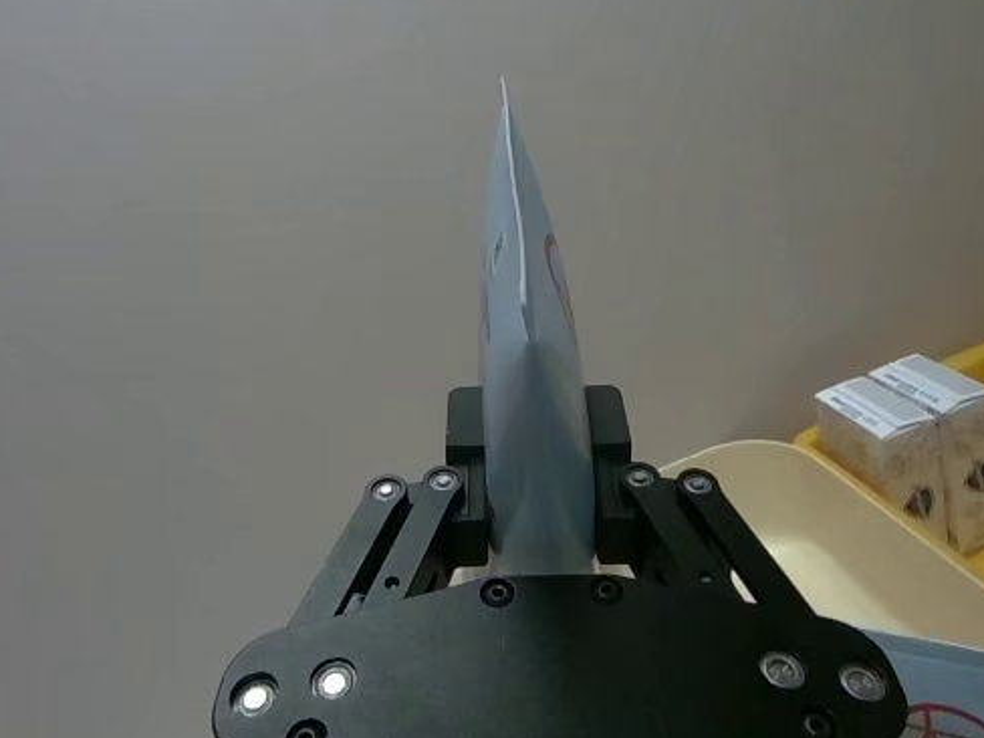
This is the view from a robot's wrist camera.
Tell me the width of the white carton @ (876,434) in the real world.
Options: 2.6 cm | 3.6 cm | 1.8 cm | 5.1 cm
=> 5.1 cm
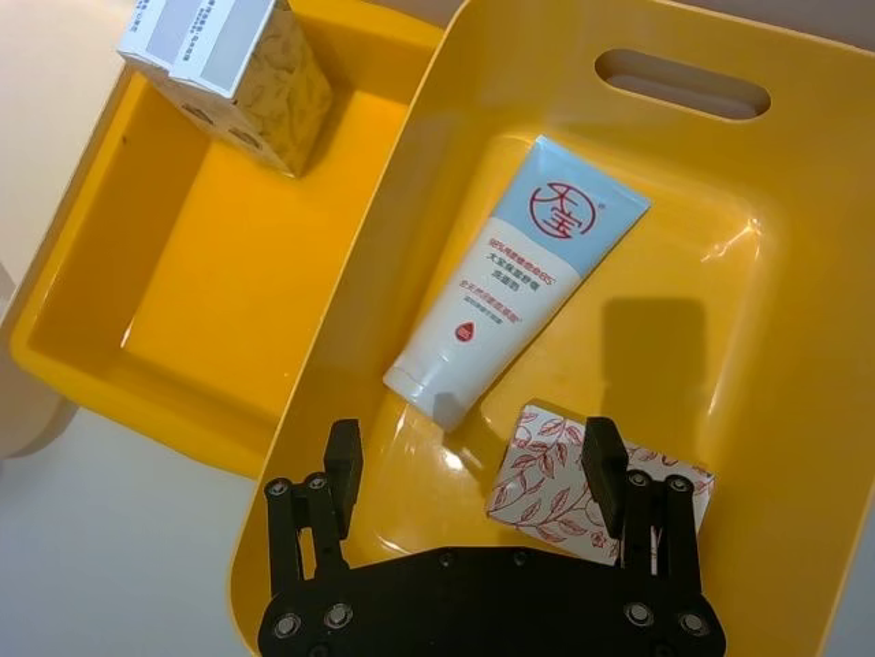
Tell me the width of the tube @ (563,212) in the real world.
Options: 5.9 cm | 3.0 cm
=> 5.9 cm
